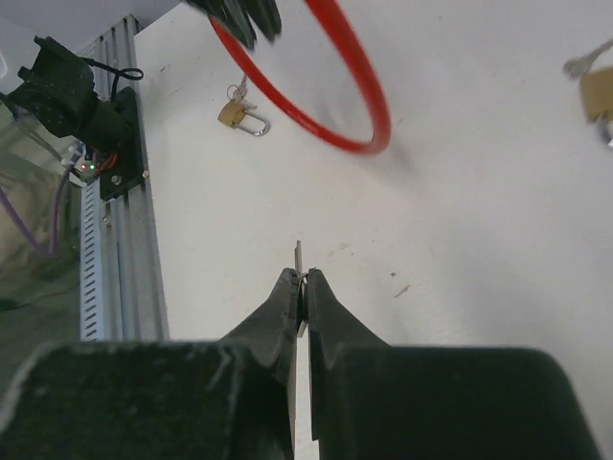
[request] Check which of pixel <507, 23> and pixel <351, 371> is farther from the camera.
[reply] pixel <507, 23>
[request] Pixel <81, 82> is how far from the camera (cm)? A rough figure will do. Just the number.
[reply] 45
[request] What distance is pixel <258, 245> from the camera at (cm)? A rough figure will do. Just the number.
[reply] 38
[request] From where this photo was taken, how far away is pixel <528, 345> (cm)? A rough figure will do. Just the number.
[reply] 26
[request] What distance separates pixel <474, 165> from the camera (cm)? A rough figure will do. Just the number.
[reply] 32
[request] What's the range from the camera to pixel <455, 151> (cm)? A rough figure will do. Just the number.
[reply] 33
